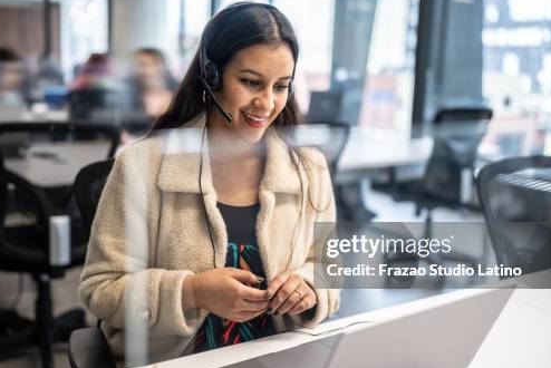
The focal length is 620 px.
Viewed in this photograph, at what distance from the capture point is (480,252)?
1182 millimetres

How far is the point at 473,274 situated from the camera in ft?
3.61

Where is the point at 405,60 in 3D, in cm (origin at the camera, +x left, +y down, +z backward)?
(-88, -84, -423)

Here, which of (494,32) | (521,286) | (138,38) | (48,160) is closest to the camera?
(521,286)

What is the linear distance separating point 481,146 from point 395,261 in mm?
2065

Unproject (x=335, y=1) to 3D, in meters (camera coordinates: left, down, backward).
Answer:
(-0.30, -0.90, -3.07)

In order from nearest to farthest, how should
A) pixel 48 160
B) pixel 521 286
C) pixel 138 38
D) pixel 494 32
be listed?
1. pixel 521 286
2. pixel 48 160
3. pixel 138 38
4. pixel 494 32

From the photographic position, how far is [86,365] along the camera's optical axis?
98 centimetres

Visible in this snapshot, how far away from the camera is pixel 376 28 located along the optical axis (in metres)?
4.40

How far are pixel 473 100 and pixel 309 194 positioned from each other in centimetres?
316

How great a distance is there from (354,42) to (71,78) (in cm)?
216

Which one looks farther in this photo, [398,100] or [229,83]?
[398,100]

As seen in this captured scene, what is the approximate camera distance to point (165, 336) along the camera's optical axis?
3.54 ft

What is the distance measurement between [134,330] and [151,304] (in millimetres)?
57

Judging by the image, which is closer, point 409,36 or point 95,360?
point 95,360

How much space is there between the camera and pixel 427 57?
410 cm

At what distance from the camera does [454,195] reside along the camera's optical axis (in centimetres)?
259

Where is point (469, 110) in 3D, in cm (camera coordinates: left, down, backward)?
(-98, -37, -318)

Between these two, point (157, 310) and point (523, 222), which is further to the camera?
point (523, 222)

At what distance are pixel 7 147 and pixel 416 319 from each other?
4.98ft

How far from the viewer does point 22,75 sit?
2.79m

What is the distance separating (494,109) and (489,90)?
43cm

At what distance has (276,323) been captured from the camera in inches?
43.0
